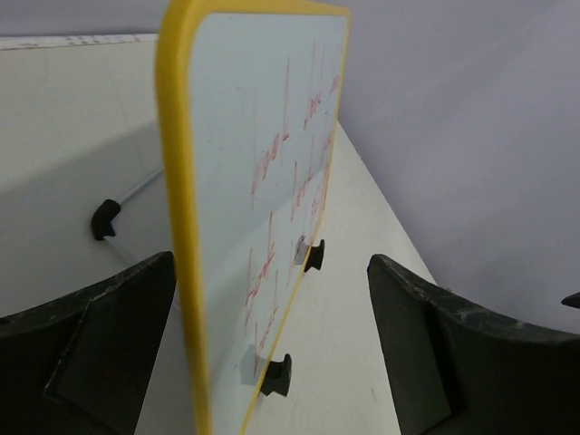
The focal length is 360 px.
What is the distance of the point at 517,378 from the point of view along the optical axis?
5.4 cm

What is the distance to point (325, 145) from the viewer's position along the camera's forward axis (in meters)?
0.323

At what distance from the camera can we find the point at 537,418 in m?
0.054

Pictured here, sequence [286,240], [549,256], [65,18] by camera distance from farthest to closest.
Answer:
[549,256] → [65,18] → [286,240]

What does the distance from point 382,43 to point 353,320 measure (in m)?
0.568

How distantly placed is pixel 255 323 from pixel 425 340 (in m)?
0.108

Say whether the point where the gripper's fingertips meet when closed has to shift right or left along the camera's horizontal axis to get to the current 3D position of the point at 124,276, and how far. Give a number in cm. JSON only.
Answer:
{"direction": "left", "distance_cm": 4.5}

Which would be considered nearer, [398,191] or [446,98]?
[446,98]

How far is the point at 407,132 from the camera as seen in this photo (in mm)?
780

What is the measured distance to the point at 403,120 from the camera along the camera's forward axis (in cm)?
76.9

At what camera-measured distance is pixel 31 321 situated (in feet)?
0.255

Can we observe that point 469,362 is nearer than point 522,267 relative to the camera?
Yes

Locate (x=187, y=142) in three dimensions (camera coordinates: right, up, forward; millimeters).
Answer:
(-22, 18, 80)

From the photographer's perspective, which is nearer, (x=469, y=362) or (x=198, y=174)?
(x=469, y=362)

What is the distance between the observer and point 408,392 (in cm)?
10.1

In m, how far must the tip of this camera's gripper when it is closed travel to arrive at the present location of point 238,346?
0.043

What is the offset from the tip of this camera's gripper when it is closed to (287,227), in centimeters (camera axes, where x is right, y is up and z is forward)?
(0.8, 1.2, 7.2)

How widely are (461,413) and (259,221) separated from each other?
0.102m

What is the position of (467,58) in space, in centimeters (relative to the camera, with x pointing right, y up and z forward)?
(35.9, 31.7, 68.7)

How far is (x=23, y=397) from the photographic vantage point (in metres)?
0.066

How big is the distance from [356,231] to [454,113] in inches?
15.10

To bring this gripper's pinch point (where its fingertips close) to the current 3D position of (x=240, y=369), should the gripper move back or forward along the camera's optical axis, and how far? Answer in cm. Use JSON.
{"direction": "forward", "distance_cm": 2.2}

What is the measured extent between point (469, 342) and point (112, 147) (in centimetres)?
23.9

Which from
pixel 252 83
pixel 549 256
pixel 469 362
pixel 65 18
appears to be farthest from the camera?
pixel 549 256

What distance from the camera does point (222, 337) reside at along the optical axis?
13.4 centimetres

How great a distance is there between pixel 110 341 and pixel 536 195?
912mm

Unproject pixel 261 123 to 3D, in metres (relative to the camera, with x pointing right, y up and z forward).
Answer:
(-0.008, 0.036, 0.130)
